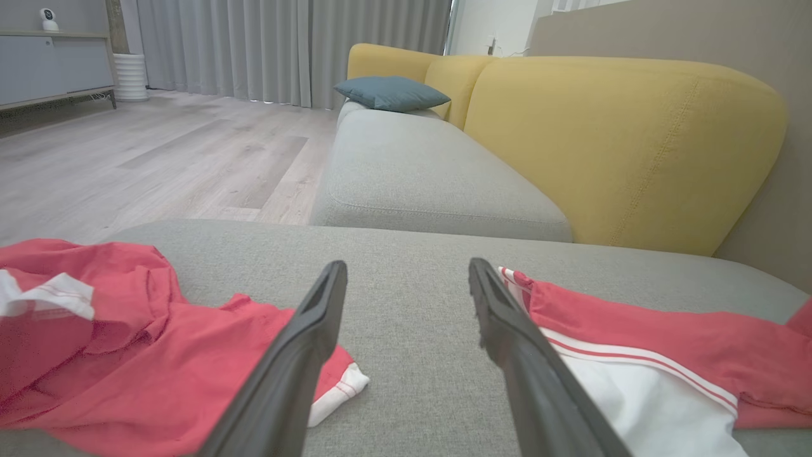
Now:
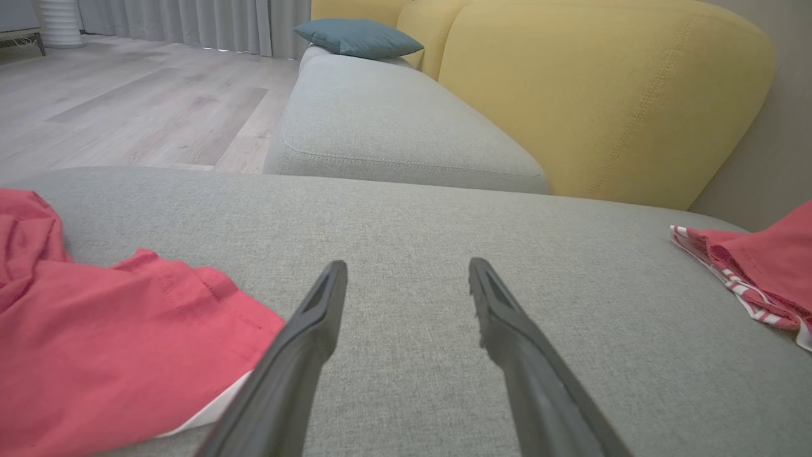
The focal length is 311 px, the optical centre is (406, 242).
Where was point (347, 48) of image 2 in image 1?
[381, 103]
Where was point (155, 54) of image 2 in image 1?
[209, 107]
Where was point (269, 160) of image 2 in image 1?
[316, 210]
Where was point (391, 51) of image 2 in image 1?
[420, 104]
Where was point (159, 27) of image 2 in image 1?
[213, 83]
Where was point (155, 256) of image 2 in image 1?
[248, 300]
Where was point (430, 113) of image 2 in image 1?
[458, 166]
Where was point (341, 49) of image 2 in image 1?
[376, 105]
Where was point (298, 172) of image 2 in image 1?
[342, 221]
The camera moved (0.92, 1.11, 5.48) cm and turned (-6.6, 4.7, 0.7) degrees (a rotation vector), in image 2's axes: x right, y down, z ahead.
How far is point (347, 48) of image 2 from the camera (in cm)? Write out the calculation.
Same point in image 1: (381, 103)
Lens distortion: small
Corrected for the turn = (381, 103) rotated by (6.6, -4.7, -0.7) degrees = (351, 56)
Disparity in y = 56 − 48 = 8 px, too small to triangulate
Depth by eye ≈ 135.0 cm
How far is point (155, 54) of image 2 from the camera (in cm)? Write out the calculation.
Same point in image 1: (209, 107)
Lens distortion: too large to triangulate
Depth by eye ≈ 231.3 cm
